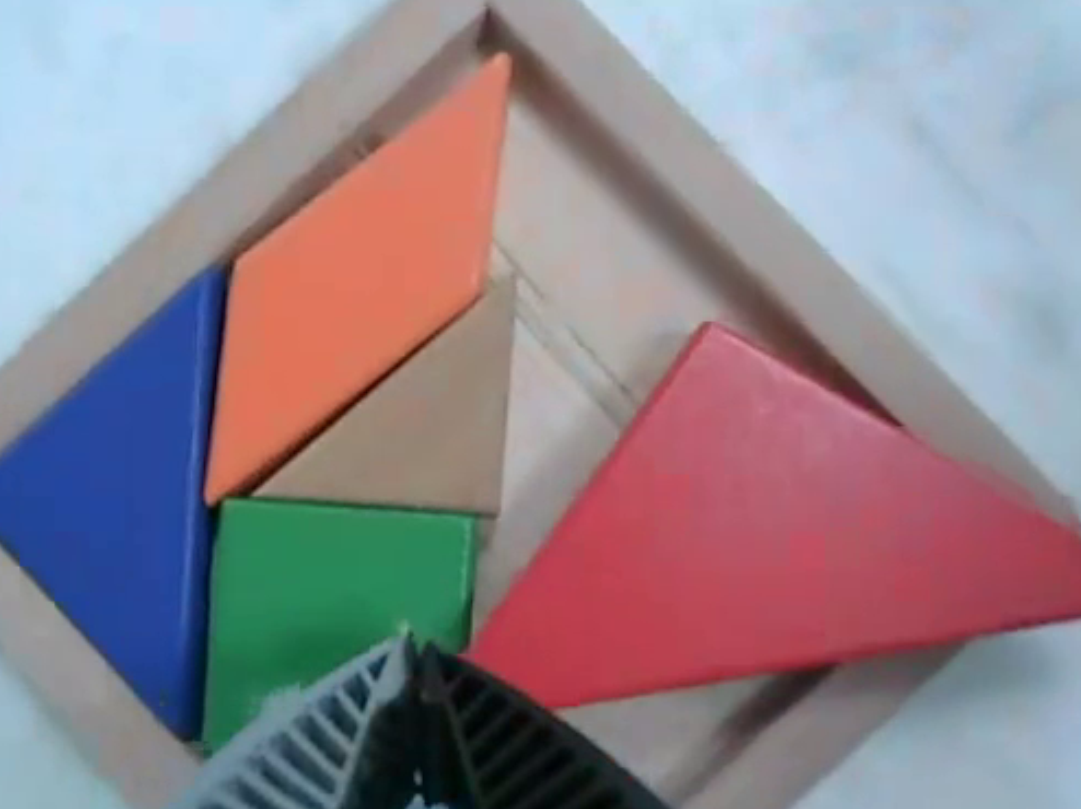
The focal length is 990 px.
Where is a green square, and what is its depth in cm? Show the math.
Position in the image: (333, 595)
Edges: (209, 625), (465, 641)
Apparent span = √((465 - 209)² + (641 - 625)²) = 256 px
True span ≈ 3.4 cm
Depth = focal length · true span / apparent span = 990 · 3.4 / 256 = 13.1 cm
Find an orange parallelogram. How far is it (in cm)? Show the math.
Position in the image: (355, 278)
Edges: (300, 209), (414, 350)
Apparent span = √((414 - 300)² + (350 - 209)²) = 181 px
True span ≈ 2.5 cm
Depth = focal length · true span / apparent span = 990 · 2.5 / 181 = 13.7 cm
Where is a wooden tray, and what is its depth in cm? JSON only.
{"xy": [40, 606], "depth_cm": 13.5}
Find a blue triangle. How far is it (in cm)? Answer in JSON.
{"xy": [106, 499], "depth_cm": 13.4}
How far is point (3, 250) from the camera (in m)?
0.141
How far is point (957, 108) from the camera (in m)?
0.128
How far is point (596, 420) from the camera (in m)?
0.133
